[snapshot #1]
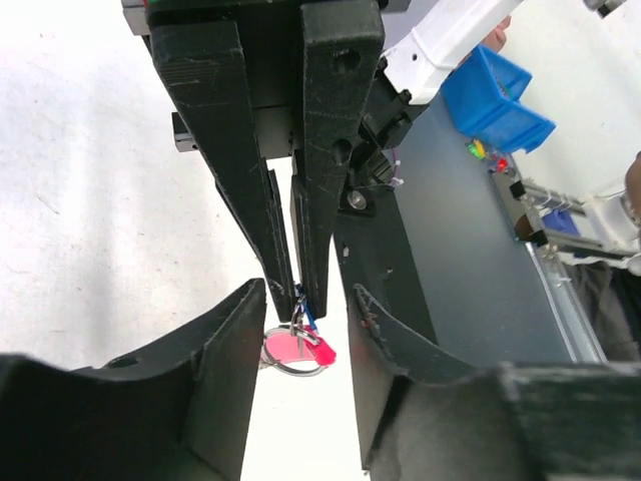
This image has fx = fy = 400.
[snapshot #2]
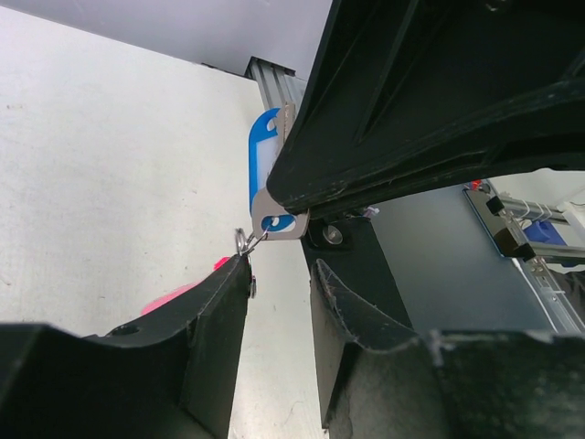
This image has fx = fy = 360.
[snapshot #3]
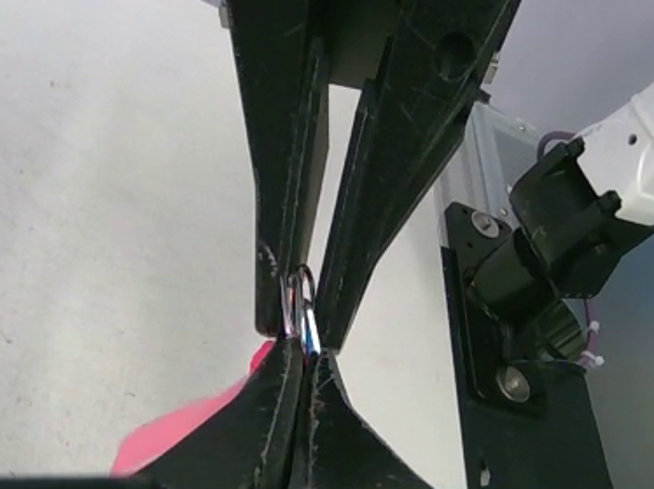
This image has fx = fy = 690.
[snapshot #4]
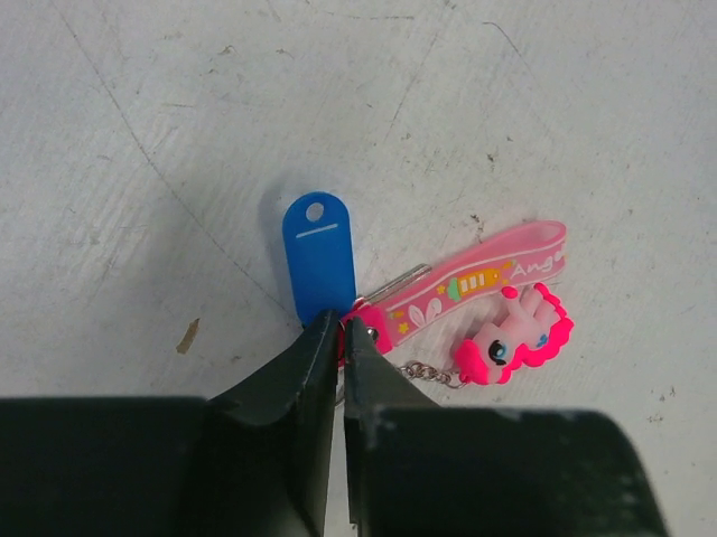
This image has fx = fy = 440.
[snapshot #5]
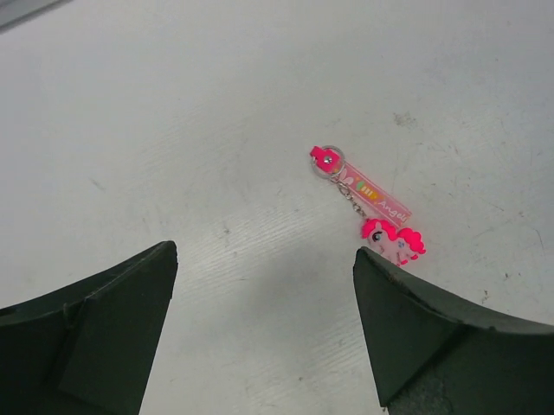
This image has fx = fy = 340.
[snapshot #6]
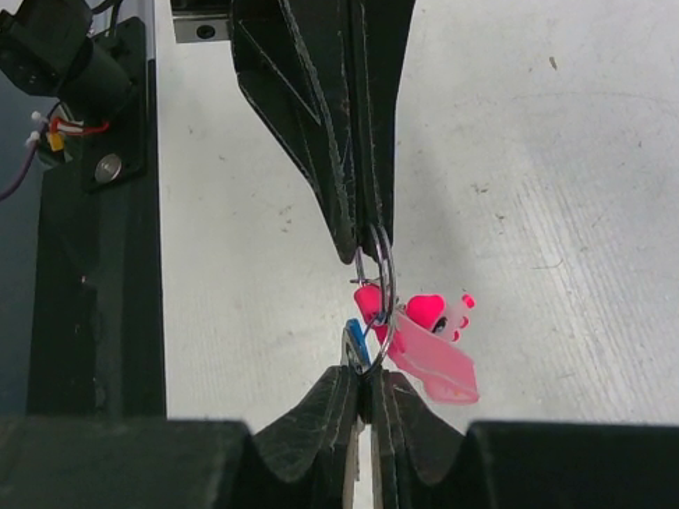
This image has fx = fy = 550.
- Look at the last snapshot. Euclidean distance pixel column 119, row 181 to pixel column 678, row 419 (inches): 18.1
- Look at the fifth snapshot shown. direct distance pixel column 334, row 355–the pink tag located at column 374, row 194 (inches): 5.6
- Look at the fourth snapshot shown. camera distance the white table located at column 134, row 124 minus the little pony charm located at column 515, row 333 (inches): -1.7
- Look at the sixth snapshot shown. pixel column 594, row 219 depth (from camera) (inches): 12.9
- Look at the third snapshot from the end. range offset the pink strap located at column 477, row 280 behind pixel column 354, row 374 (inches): 2.9
